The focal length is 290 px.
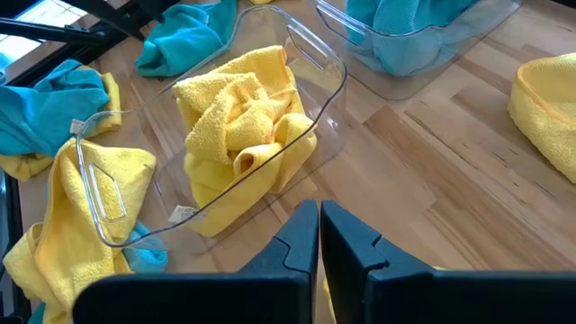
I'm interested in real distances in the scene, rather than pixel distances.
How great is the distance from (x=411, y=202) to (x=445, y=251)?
54 mm

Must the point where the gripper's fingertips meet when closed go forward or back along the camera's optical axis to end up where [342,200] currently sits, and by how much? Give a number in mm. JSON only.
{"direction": "forward", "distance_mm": 202}

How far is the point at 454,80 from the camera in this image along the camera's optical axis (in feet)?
1.113

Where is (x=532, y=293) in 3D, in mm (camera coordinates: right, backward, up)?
(28, -34, -16)

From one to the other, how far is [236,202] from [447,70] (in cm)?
28.9

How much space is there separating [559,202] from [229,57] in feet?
1.457

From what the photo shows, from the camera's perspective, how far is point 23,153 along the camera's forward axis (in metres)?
0.433

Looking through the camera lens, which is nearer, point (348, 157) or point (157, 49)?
point (348, 157)

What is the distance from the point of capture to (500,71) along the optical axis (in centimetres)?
32.8

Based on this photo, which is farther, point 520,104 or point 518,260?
point 520,104

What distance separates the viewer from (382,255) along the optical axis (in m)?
0.065

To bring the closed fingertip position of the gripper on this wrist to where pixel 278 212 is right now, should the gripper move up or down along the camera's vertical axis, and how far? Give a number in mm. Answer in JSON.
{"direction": "down", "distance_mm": 37}

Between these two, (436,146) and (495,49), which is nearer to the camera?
(436,146)

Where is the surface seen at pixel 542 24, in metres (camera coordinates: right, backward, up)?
(0.293, -0.341, 0.163)

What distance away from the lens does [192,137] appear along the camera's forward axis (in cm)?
29.1

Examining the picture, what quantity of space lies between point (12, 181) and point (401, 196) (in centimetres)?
58.6

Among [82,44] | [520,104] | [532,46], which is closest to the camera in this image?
[520,104]

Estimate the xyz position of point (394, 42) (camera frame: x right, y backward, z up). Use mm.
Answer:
(93, -266, 110)

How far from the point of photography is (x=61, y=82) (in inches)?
17.90

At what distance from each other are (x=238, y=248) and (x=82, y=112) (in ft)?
1.075

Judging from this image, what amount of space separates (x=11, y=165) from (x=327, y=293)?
1.631 feet

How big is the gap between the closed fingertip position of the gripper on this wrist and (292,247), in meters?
0.042

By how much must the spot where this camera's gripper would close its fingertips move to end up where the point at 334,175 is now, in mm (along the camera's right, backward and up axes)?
(35, -216, 4)

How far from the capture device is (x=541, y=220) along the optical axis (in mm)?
255

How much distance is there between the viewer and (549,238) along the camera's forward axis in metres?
0.247

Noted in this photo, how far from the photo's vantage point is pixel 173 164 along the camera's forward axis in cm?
39.2

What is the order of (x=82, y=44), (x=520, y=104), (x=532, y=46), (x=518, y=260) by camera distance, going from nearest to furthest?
(x=518, y=260)
(x=520, y=104)
(x=532, y=46)
(x=82, y=44)
